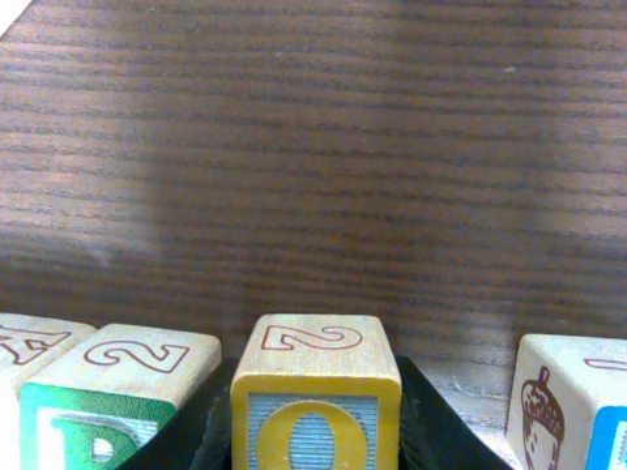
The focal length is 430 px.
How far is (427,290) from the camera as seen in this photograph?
0.326ft

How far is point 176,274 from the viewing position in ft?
0.334

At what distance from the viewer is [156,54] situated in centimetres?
9.4

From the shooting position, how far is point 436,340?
10.1cm

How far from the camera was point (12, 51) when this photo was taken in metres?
0.095

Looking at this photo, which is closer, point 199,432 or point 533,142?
point 199,432

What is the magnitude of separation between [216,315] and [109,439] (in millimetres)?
35

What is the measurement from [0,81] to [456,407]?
133 millimetres

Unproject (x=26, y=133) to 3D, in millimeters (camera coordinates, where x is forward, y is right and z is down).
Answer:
(98, -68, -24)

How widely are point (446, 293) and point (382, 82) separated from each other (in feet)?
0.163

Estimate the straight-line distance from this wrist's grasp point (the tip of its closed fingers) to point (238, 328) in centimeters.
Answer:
2.1

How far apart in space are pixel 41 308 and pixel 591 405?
121 mm

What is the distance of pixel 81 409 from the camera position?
7.6 cm

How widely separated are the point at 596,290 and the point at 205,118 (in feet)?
0.319

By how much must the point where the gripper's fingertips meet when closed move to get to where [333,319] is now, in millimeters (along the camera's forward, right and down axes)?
(2, 7, -15)

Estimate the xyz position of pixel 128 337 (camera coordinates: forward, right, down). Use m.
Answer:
(0.098, -0.043, 0.024)

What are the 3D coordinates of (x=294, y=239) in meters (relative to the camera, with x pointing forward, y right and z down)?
(0.099, -0.004, 0.001)

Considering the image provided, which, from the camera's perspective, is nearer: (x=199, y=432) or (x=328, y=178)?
(x=199, y=432)

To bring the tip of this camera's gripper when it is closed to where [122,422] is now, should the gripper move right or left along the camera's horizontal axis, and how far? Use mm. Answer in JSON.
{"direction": "left", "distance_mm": 32}

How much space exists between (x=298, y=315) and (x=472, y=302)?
0.041 metres

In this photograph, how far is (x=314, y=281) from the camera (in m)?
0.100

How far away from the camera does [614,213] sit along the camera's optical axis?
94 mm

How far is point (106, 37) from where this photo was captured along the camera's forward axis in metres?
0.094

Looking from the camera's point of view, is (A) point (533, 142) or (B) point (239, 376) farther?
(A) point (533, 142)
